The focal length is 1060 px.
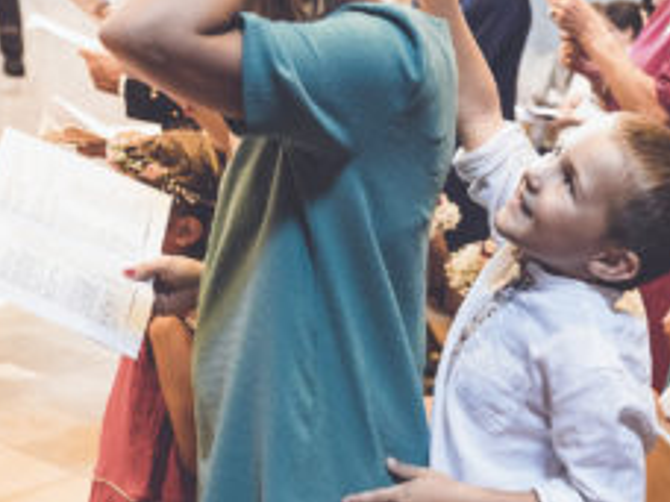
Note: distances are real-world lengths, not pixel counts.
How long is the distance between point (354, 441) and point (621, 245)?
1.26 feet

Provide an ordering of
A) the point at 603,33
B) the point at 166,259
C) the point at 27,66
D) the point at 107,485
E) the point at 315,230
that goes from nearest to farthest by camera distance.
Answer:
the point at 315,230 < the point at 166,259 < the point at 107,485 < the point at 603,33 < the point at 27,66

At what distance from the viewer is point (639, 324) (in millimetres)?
1243

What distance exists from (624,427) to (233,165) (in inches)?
21.1

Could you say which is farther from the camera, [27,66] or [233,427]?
[27,66]

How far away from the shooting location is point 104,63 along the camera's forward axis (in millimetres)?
1878

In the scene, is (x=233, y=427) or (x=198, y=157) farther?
(x=198, y=157)

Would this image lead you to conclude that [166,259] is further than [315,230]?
Yes

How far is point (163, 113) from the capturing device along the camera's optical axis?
5.76 feet

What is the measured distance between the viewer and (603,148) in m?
1.22

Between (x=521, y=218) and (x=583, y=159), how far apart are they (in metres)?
0.10

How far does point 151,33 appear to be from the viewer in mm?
976

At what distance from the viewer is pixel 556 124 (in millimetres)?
2169

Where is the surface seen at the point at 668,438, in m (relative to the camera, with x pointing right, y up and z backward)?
(0.47, -0.27, -1.47)

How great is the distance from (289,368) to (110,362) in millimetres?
4064

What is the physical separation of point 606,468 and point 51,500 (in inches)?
104

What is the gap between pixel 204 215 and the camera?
1.63 meters

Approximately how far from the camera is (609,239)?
1.20 meters

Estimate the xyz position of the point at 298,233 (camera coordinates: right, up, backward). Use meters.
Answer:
(-0.04, 0.02, -1.11)

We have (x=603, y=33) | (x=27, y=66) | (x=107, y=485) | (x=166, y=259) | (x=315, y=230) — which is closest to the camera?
(x=315, y=230)

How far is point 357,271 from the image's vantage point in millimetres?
1115

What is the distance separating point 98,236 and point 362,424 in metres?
0.47

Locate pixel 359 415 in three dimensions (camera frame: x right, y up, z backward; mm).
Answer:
(28, -173, -1118)
